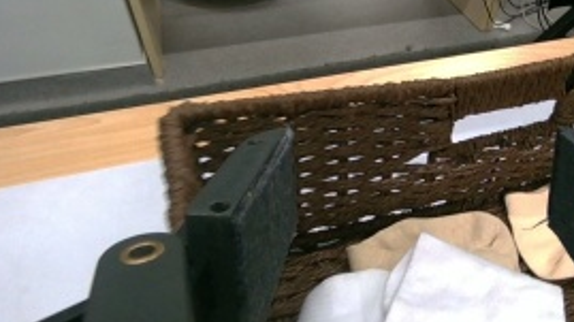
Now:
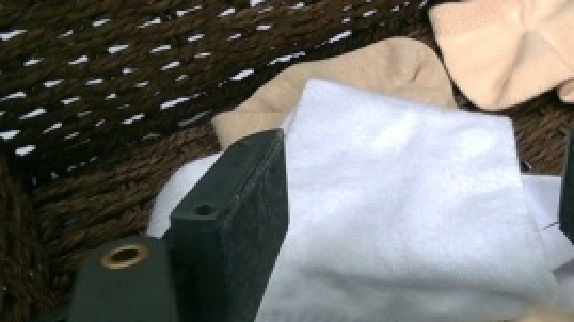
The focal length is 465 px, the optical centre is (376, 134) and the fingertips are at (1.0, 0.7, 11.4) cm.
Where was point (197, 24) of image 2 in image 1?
[358, 184]
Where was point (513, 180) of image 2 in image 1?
out of view
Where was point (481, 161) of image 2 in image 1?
[539, 312]
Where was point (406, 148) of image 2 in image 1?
[488, 294]
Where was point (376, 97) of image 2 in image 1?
[467, 254]
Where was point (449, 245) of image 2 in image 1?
out of view
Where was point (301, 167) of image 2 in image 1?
[418, 293]
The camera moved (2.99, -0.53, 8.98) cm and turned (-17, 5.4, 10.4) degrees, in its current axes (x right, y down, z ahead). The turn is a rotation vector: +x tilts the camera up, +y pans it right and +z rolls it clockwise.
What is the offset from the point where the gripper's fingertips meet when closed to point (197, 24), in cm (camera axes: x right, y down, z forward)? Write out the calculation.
Same point in image 1: (358, 184)
Lens distortion: small
With the camera's turn undone = (358, 184) rotated by (17, -5.4, -10.4) degrees = (310, 52)
Disparity in x = 310 - 197 = 113 px
Pixels from centre = 310 - 376 = -66 px
Depth = (focal length * move right - pixels from centre * move ahead) / disparity = (465 * 2.99 - (-66) * 8.98) / 113 = (1390.35 - (-592.68)) / 113 = 1983.03 / 113 = 17.5 cm
Right of the camera = (x - centre x) * depth / focal length = (197 - 376) * 17.5 / 465 = -6.7 cm
Down from the camera = (y - centre y) * depth / focal length = (24 - 134) * 17.5 / 465 = -4.1 cm
Offset = (right, down, depth) - fingertips = (-6.7, -4.1, 17.5) - (1.0, 0.7, 11.4) = (-7.7, -4.8, 6.1) cm
Would closing now pinch that exact spot? no
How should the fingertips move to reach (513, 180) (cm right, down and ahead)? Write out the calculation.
Same point in image 1: out of view, so can't triangulate
Estimated depth ~ 13.3 cm
Right of the camera = (x - centre x) * depth / focal length = (513 - 376) * 13.3 / 465 = 3.9 cm
Down from the camera = (y - centre y) * depth / focal length = (180 - 134) * 13.3 / 465 = 1.3 cm
Offset = (right, down, depth) - fingertips = (3.9, 1.3, 13.3) - (1.0, 0.7, 11.4) = (2.9, 0.6, 1.9) cm
Would closing now pinch that exact spot? no
